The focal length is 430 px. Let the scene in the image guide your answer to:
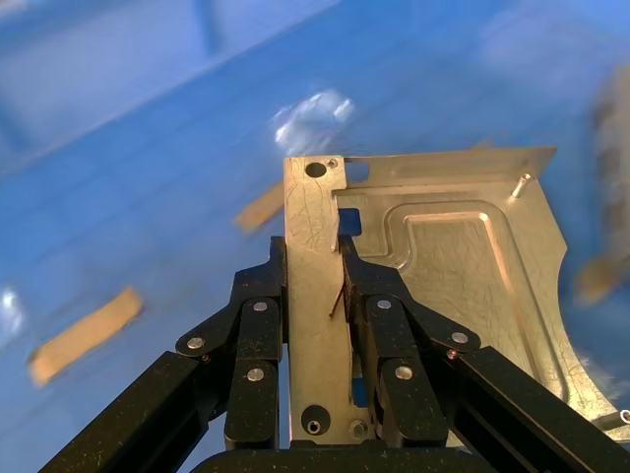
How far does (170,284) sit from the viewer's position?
0.248 meters

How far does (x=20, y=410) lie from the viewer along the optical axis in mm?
206

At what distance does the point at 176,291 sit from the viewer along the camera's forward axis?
0.246m

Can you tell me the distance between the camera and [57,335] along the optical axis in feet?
0.749

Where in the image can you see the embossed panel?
[455,266]

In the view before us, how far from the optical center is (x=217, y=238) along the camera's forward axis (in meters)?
0.266

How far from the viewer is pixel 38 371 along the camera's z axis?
217mm

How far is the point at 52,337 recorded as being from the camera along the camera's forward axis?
0.227 meters

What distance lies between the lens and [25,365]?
219 millimetres
